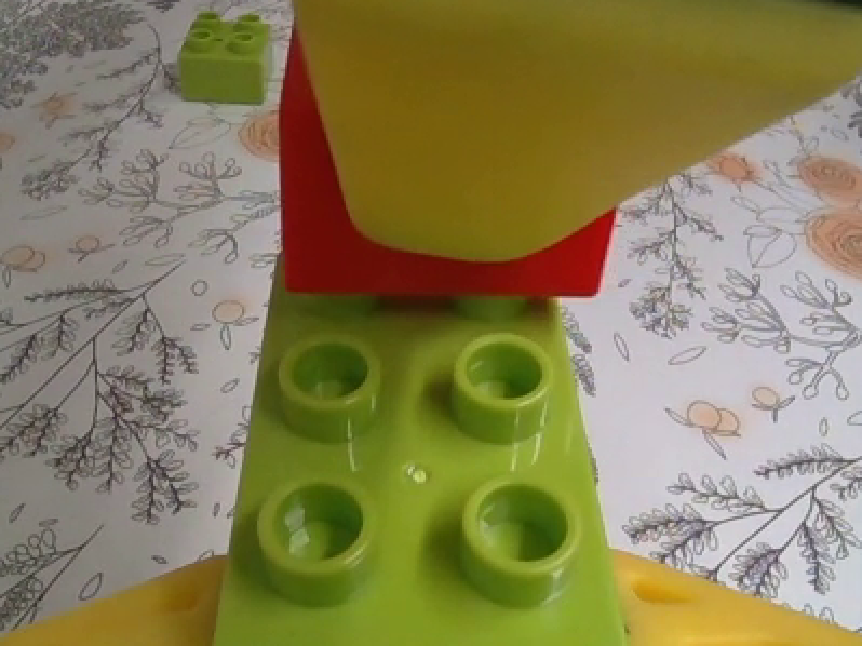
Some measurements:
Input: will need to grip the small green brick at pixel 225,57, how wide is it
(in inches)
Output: I'd estimate 1.3 in.
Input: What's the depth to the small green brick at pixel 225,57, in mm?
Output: That's 315 mm.
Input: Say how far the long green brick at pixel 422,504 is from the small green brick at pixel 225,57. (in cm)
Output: Straight line: 27.4 cm.
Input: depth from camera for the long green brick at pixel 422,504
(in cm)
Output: About 7.1 cm from the camera.
